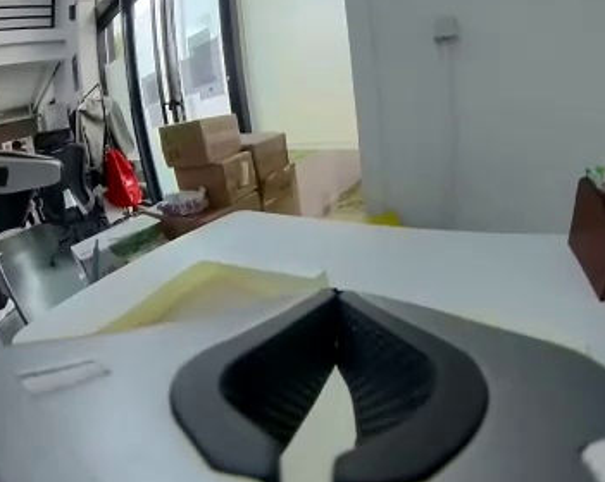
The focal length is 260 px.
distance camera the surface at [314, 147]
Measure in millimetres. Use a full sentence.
Measured from the camera, the surface at [314, 147] is 1475mm away.
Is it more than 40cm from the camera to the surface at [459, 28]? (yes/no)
Yes.
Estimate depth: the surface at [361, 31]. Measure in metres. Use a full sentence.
In this image, the depth of the surface at [361, 31] is roughly 0.739m.
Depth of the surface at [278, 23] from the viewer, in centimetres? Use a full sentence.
Measured from the camera, the surface at [278, 23] is 117.9cm away.
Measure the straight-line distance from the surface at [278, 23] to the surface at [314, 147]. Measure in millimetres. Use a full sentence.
The surface at [278, 23] and the surface at [314, 147] sit about 794mm from each other.
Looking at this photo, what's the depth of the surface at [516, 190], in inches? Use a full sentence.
The distance from the camera to the surface at [516, 190] is 29.9in.
